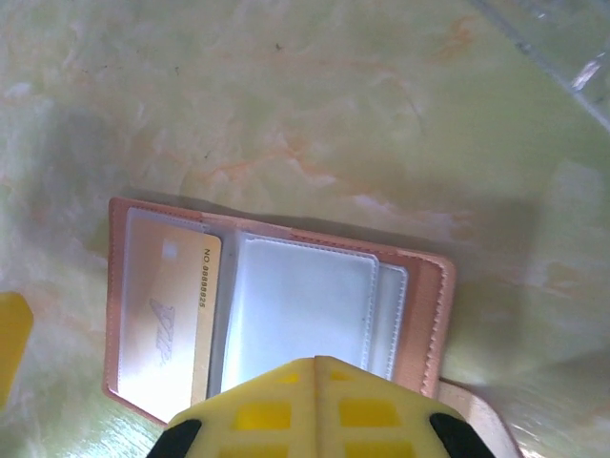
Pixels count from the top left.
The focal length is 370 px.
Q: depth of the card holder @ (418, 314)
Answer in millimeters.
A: around 124 mm
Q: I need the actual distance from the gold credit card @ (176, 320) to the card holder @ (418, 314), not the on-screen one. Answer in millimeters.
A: around 109 mm
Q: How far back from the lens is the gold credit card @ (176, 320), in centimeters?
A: around 17.0 cm
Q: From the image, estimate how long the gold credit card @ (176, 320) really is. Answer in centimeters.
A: around 9.7 cm
